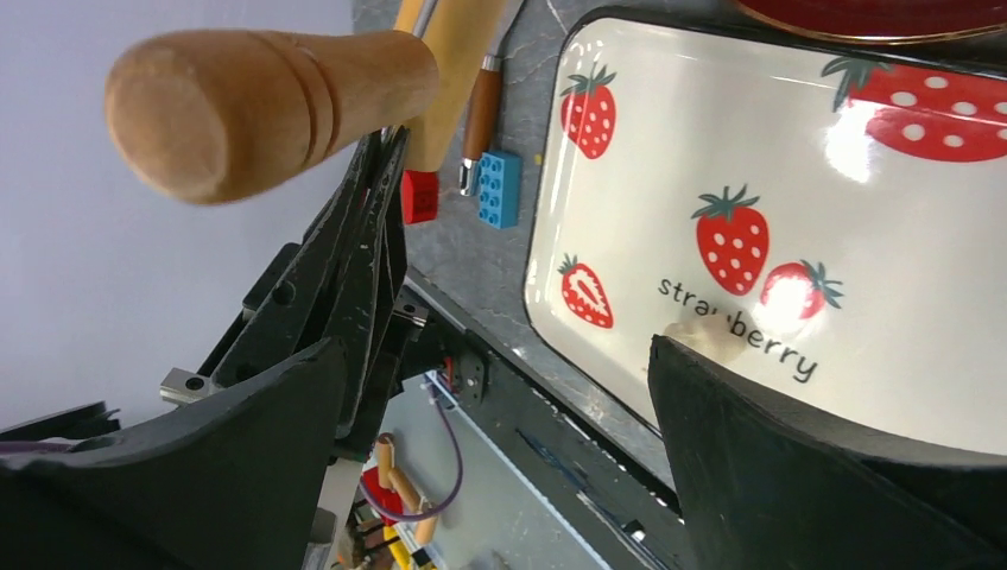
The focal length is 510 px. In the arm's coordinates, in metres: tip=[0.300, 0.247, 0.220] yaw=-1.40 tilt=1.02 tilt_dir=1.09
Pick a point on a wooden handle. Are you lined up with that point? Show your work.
Wooden handle: at (235, 103)
Going straight down, the gripper lands at: (813, 236)
Gap right in the picture ≈ 0.014 m (measured parallel to the ground, though from here the point appears left of the landing spot)
Gap up in the picture ≈ 0.067 m
Picture right, in the arm's axes = (cos(yaw), sin(yaw)) = (cos(-1.40), sin(-1.40)) = (0.170, -0.985)
Picture up, in the arm's axes = (-sin(yaw), cos(yaw)) = (0.985, 0.170)
Move = gap right × picture right + gap up × picture up = 0.014 × (0.170, -0.985) + 0.067 × (0.985, 0.170) = (0.068, -0.002) m
New position = tip + move = (0.300, 0.247) + (0.068, -0.002) = (0.368, 0.245) m
Distance to move = √(0.068² + (-0.002)²) = 0.068 m
Lined up (within 0.02 m)? 0.068 ≥ 0.02, so no
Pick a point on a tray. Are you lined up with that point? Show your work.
Tray: at (771, 192)
Going straight down, the gripper lands at: (813, 236)
Gap right in the picture ≈ -0.026 m
Gap up in the picture ≈ 0.020 m
Picture right, in the arm's axes = (cos(yaw), sin(yaw)) = (cos(-1.40), sin(-1.40)) = (0.170, -0.985)
Picture up, in the arm's axes = (-sin(yaw), cos(yaw)) = (0.985, 0.170)
Move = gap right × picture right + gap up × picture up = -0.026 × (0.170, -0.985) + 0.020 × (0.985, 0.170) = (0.015, 0.029) m
New position = tip + move = (0.300, 0.247) + (0.015, 0.029) = (0.315, 0.276) m
Distance to move = √(0.015² + 0.029²) = 0.033 m
Lined up (within 0.02 m)? 0.033 ≥ 0.02, so no
